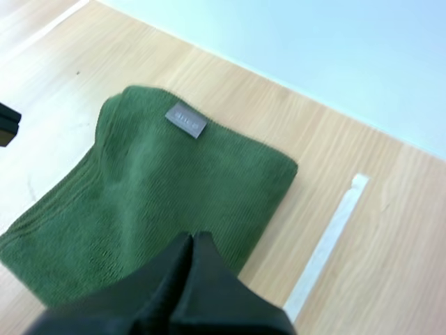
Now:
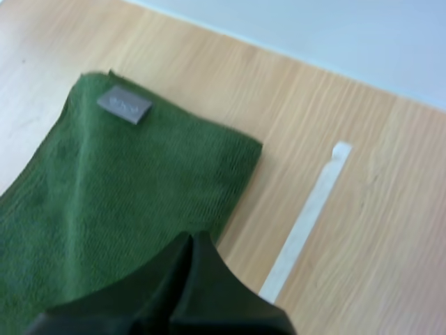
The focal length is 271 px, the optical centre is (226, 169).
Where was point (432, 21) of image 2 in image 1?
out of view
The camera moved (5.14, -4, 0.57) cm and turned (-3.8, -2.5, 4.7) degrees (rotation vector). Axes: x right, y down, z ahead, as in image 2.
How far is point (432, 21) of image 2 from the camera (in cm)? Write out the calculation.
Match in image 1: out of view, so can't triangulate
Estimated depth ≈ 21.5 cm
